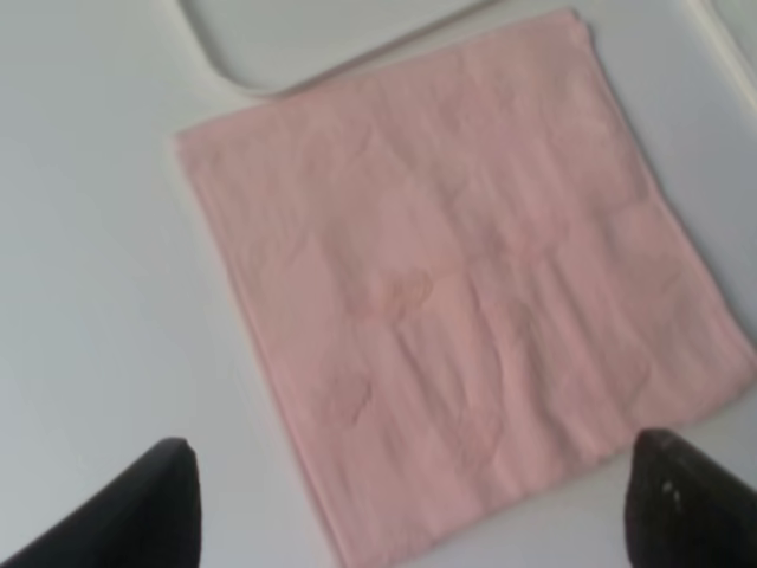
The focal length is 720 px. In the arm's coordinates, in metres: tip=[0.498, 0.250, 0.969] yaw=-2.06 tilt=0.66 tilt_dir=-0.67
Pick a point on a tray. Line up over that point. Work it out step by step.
Tray: pixel (296, 37)
Going straight down, the gripper lands at: (326, 465)
Offset right in the picture ≈ -0.019 m
Offset up in the picture ≈ 0.239 m
Picture right, in the arm's axes = (cos(yaw), sin(yaw)) = (cos(-2.06), sin(-2.06)) = (-0.470, -0.883)
Picture up, in the arm's axes = (-sin(yaw), cos(yaw)) = (0.883, -0.470)
Move = offset right · picture right + offset up · picture up = -0.019 · (-0.470, -0.883) + 0.239 · (0.883, -0.470) = (0.220, -0.096) m
New position = tip + move = (0.498, 0.250) + (0.220, -0.096) = (0.718, 0.154) m
Length of the move = √(0.220² + (-0.096)²) = 0.240 m
Lined up before moving (within 0.02 m)? 0.240 ≥ 0.02, so no
